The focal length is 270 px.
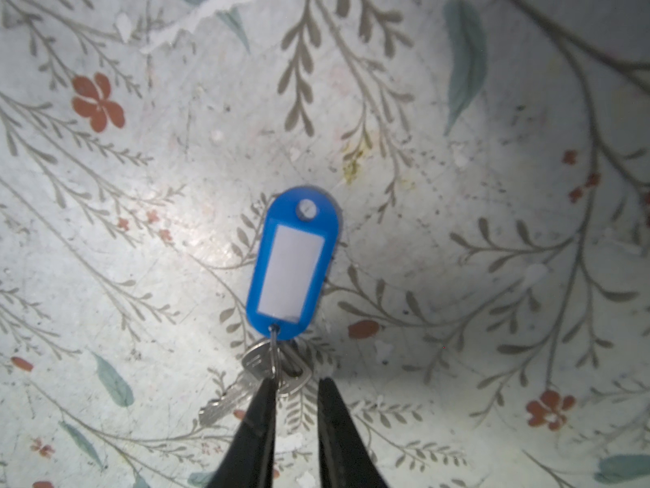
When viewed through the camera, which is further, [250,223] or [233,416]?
[233,416]

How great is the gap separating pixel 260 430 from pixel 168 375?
0.053 m

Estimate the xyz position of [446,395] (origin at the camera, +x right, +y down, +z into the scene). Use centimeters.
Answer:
(4.5, 5.3, 10.9)

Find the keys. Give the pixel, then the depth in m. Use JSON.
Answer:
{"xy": [232, 395], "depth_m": 0.104}

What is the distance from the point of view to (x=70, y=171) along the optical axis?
0.073 metres

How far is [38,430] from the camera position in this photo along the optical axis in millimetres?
107

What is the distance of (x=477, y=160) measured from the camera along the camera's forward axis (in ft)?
0.262

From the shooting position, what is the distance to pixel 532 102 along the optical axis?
0.076 meters

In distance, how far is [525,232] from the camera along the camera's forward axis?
0.088 m

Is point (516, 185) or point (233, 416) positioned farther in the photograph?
point (233, 416)

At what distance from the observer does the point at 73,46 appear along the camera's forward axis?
63 millimetres

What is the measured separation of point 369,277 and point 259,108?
0.189 ft

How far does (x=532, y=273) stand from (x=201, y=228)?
10.5 centimetres

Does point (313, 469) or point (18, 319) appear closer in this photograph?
point (18, 319)

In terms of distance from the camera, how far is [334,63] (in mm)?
69

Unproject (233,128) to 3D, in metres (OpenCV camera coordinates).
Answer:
(-0.025, -0.030, 0.072)

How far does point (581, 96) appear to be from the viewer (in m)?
0.076

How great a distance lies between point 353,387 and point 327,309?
3.4 cm

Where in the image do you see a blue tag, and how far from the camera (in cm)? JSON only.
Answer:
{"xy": [293, 262], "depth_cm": 8.5}
